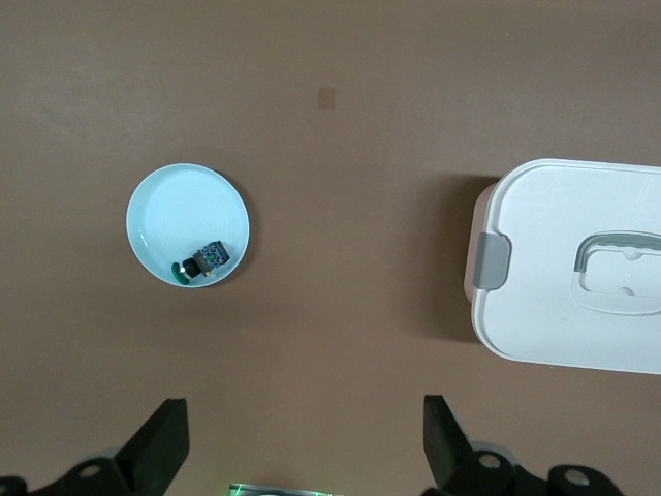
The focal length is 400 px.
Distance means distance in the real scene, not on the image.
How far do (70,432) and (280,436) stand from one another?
361mm

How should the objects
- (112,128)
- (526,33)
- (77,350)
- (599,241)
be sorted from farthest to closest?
(77,350) → (112,128) → (526,33) → (599,241)

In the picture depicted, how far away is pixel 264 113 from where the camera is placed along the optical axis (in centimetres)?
57.8

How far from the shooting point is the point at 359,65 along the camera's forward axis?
56.3cm

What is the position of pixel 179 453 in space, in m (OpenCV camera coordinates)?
(-0.055, 0.072, 0.142)

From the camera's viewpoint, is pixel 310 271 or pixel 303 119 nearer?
pixel 303 119

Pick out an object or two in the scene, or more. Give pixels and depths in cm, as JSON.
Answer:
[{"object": "box", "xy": [578, 269], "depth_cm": 44.8}]

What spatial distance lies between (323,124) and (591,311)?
0.418 meters

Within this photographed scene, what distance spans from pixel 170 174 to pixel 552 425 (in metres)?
0.721

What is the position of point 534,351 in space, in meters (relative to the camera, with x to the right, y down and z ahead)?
(0.236, 0.117, 0.467)

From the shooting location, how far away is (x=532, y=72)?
1.830 feet

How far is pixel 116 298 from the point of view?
24.98 inches

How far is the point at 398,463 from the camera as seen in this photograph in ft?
2.199

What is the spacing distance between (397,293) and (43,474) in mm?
690

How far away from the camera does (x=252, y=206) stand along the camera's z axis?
0.602 m

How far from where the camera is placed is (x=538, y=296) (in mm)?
454

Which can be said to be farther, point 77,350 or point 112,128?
point 77,350

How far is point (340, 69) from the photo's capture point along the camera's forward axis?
56.5 centimetres
